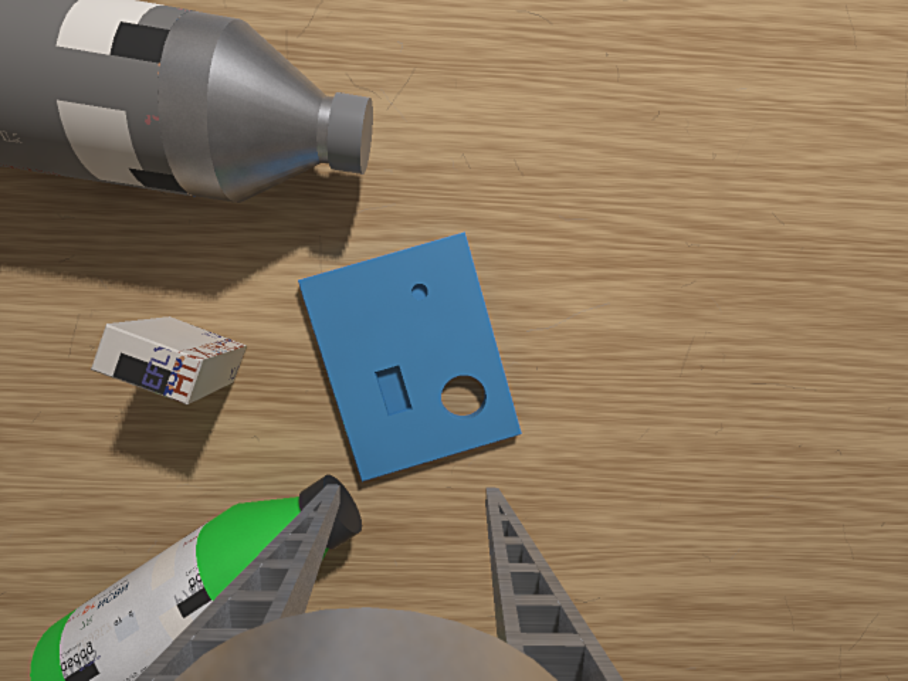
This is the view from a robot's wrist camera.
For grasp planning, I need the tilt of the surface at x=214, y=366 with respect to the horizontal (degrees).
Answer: 90
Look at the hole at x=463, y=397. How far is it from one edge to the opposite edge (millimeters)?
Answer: 22
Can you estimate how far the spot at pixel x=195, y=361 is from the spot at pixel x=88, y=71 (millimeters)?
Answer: 105
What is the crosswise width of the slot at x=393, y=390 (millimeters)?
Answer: 12
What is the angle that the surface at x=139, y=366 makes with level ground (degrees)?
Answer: 0
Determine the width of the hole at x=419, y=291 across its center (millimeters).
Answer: 8
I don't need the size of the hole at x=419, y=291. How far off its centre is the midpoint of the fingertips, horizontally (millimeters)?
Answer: 59
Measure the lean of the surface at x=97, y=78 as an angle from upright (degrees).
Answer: 83
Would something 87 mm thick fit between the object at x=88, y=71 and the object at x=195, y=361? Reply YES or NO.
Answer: NO
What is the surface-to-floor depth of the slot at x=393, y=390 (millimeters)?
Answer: 5
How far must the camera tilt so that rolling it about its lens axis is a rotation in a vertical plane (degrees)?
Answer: 84
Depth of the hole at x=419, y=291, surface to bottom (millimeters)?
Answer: 3
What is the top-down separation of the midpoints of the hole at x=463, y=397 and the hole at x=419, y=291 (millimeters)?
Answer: 55
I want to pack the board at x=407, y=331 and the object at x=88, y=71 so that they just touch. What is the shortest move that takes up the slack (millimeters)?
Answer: 39
